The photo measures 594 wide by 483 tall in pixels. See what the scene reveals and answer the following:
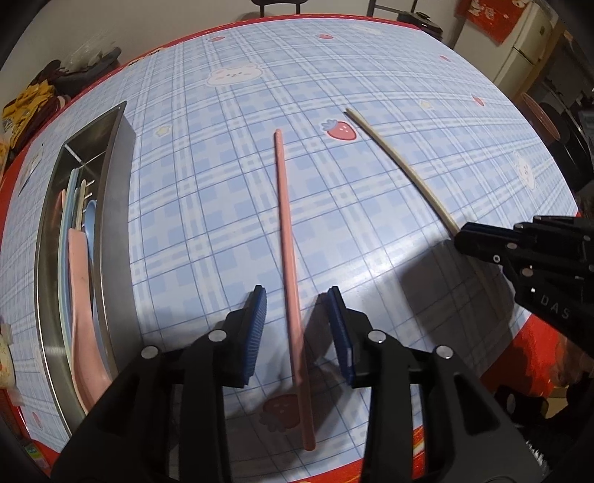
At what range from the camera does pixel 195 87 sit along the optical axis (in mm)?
200

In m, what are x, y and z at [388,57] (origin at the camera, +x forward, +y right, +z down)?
(0.246, 0.139, -0.277)

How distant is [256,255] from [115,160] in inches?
5.26

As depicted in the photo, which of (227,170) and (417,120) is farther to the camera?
(417,120)

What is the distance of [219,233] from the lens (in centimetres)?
14.1

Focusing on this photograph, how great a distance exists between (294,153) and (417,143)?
11.6cm

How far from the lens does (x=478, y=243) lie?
0.120m

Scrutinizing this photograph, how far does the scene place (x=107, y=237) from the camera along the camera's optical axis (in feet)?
0.340

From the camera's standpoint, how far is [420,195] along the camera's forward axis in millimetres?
156

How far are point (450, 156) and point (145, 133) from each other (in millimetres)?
301

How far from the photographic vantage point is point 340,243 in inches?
5.56

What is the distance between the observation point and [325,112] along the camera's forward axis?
0.183m

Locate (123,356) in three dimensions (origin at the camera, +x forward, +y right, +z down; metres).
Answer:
(0.084, -0.093, 0.064)

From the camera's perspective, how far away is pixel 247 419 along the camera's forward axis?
10.1 cm

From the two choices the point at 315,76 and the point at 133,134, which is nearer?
the point at 133,134

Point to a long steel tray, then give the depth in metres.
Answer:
[115, 230], 0.117 metres

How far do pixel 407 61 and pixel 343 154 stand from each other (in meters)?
0.265

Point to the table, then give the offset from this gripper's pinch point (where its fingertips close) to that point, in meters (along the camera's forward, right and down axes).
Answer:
(371, 178), offset (0.029, 0.055, -0.079)

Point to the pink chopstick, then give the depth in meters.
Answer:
(288,260), 0.134 meters

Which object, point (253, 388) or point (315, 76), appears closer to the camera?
point (253, 388)
